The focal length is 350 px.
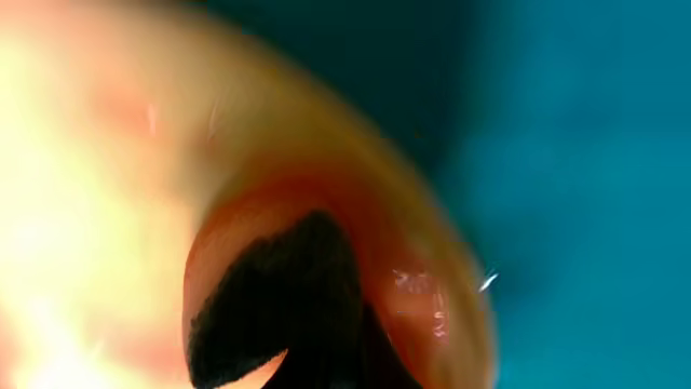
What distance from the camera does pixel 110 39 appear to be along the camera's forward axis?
7.7cm

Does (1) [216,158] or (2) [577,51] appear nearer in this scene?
(2) [577,51]

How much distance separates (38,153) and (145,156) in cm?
2.7

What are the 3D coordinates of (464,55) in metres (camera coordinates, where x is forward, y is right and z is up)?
(0.070, 0.025, 0.028)

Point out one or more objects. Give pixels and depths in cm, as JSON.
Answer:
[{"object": "sponge", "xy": [297, 286], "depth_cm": 8.2}, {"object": "plate", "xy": [97, 162], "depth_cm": 9.0}]

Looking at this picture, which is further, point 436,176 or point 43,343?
point 43,343

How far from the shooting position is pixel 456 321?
101 millimetres

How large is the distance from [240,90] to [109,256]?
66 millimetres

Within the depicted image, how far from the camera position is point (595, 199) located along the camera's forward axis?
82 mm

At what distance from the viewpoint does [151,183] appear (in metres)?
0.093

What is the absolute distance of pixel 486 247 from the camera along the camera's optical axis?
0.091 meters

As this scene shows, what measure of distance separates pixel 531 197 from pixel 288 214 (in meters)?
0.059

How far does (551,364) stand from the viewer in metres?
0.111

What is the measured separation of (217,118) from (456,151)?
0.187 ft

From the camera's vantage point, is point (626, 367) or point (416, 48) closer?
point (416, 48)

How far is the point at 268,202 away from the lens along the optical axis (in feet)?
0.299

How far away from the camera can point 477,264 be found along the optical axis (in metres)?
0.094

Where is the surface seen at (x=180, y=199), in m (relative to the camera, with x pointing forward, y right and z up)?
(0.095, -0.044, -0.002)
